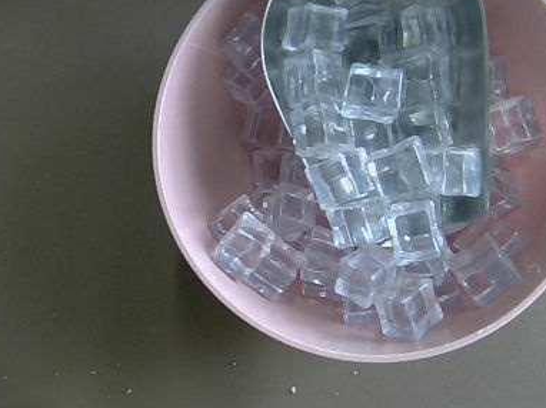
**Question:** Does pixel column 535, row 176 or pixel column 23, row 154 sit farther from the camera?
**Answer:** That would be pixel column 23, row 154.

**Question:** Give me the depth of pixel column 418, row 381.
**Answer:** Around 384 mm.

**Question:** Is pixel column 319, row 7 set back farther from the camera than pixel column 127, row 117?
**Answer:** no

